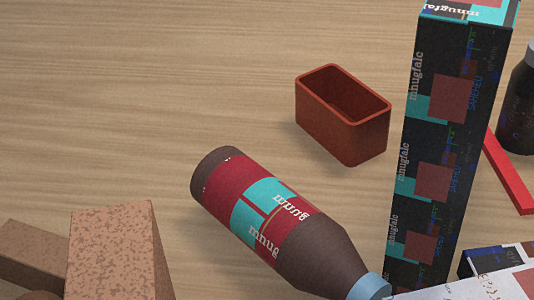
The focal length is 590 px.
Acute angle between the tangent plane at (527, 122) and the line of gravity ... 0°
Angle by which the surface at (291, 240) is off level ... 35°
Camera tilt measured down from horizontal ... 42°
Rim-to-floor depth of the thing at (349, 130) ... 4 cm
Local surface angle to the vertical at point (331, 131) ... 0°
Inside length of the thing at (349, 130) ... 8 cm
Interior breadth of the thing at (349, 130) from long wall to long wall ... 4 cm
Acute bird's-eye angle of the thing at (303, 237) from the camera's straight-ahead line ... 39°
